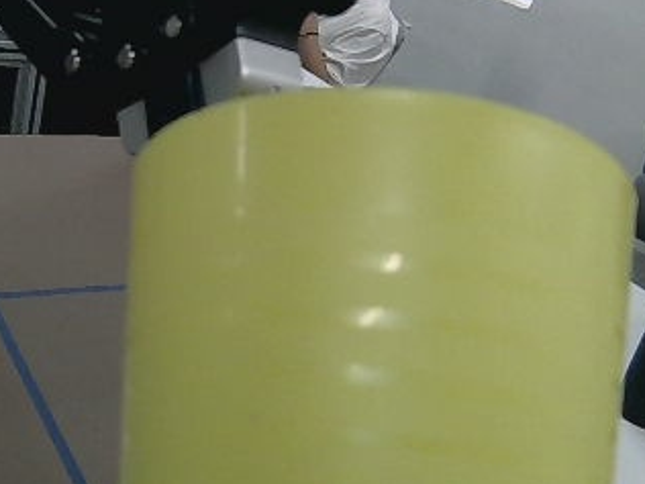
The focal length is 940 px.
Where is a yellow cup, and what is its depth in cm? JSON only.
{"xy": [382, 274], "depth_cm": 9.4}
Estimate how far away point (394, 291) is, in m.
0.094
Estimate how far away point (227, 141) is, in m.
0.101
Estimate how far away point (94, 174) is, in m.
1.204
